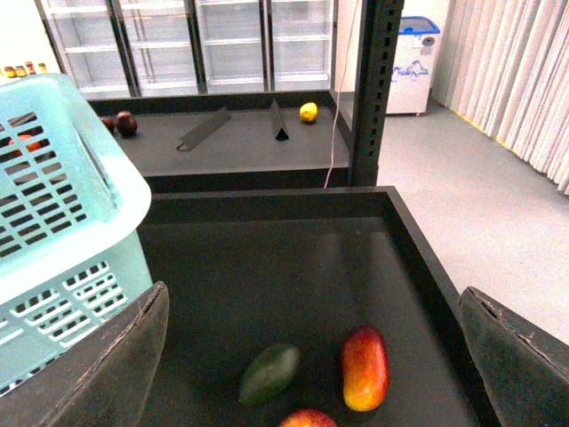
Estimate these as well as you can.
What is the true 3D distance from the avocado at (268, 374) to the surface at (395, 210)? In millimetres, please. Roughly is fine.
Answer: approx. 455 mm
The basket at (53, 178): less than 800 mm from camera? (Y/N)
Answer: Y
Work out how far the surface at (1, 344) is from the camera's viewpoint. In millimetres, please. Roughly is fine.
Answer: approx. 238 mm
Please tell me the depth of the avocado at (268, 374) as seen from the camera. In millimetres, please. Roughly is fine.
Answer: approx. 460 mm
